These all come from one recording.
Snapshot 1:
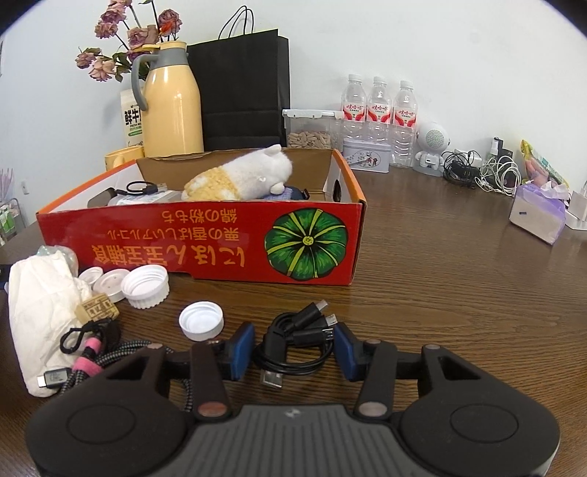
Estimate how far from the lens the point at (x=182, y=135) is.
0.492 meters

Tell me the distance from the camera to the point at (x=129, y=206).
0.181 meters

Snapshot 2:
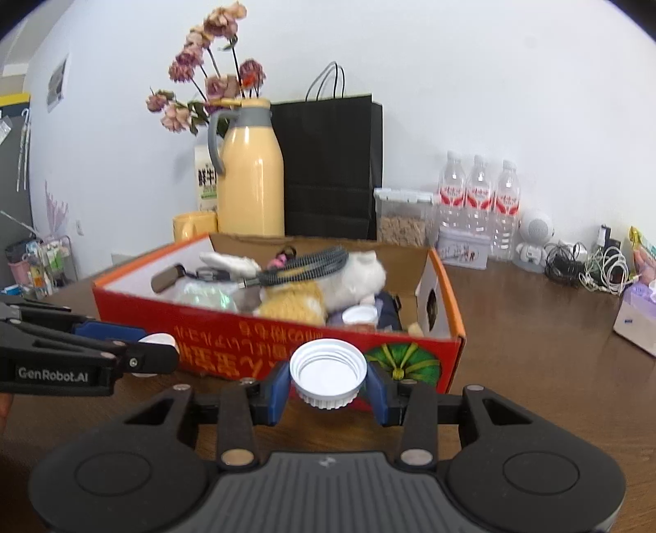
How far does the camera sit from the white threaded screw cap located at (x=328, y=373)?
0.136 meters

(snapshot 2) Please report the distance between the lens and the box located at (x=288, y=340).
0.197 meters

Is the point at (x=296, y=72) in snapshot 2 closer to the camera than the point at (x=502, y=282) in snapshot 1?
nope

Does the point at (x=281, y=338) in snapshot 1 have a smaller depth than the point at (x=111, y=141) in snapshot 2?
yep

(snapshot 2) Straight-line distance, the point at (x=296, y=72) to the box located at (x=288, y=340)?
0.751 meters

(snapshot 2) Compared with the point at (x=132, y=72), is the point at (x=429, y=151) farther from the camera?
nope

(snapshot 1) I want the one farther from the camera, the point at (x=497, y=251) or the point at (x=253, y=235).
the point at (x=497, y=251)

